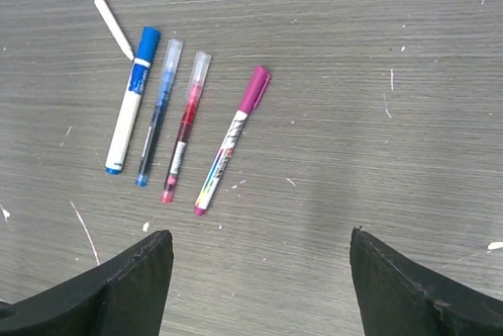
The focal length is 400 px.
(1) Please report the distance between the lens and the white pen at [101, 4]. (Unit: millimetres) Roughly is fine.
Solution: 394 millimeters
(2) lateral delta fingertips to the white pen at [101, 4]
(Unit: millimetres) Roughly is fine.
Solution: Left 160 millimeters
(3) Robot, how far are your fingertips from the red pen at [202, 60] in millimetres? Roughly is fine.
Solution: 250 millimeters
